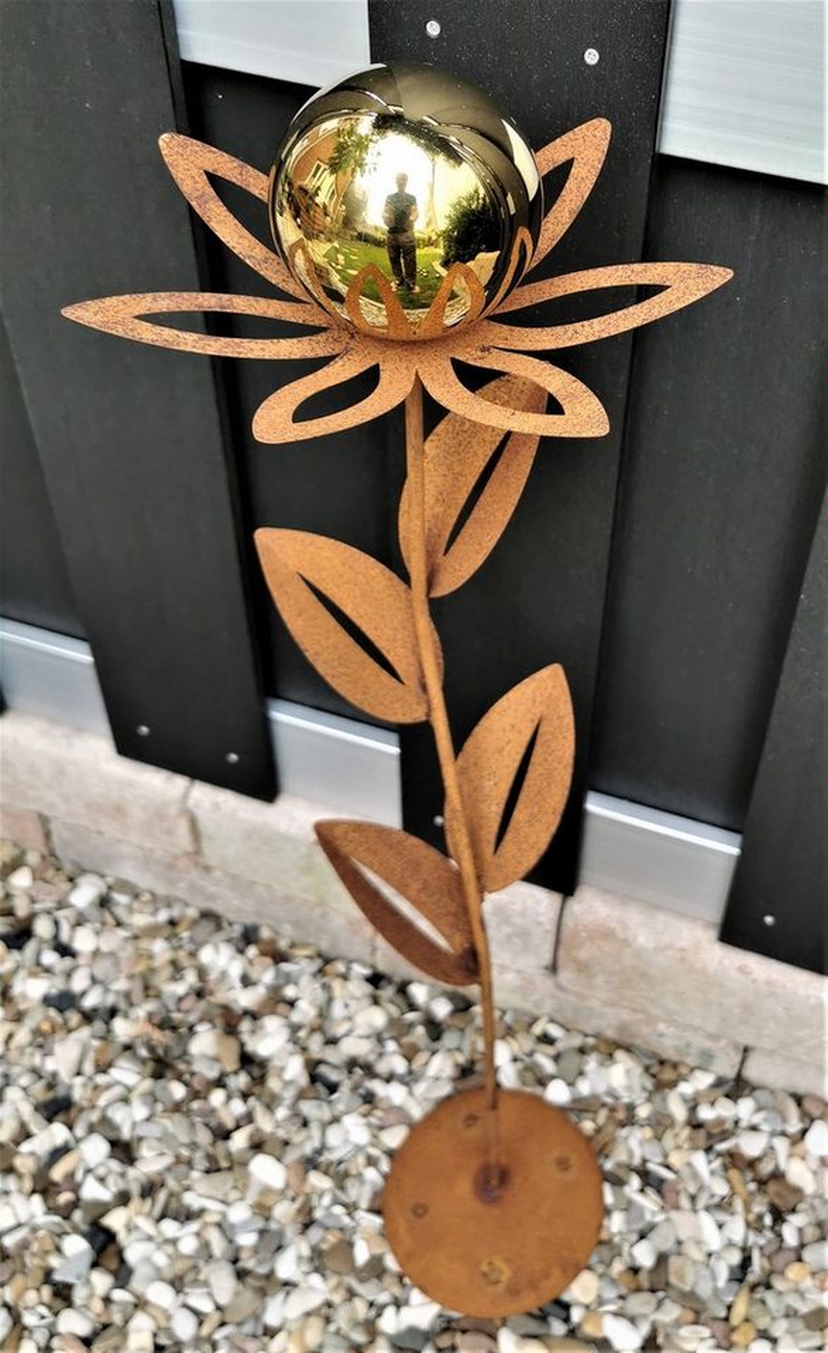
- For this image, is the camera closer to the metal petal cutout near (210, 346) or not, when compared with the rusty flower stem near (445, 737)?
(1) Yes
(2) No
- (1) Yes
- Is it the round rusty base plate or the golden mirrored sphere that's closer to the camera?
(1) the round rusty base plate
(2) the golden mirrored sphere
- (2) the golden mirrored sphere
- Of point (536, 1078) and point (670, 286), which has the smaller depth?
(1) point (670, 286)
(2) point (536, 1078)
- (1) point (670, 286)
